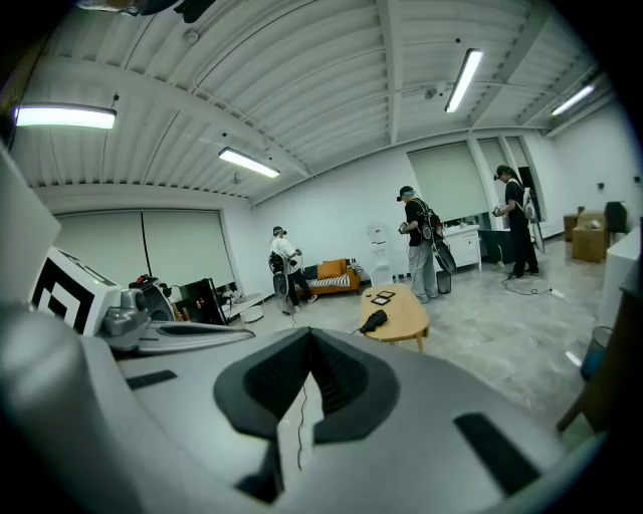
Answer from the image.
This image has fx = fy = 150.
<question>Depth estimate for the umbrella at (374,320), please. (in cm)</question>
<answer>Somewhere near 93.6 cm.</answer>
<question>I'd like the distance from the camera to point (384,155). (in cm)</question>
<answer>257.3 cm.</answer>
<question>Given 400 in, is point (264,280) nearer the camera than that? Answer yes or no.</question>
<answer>yes</answer>
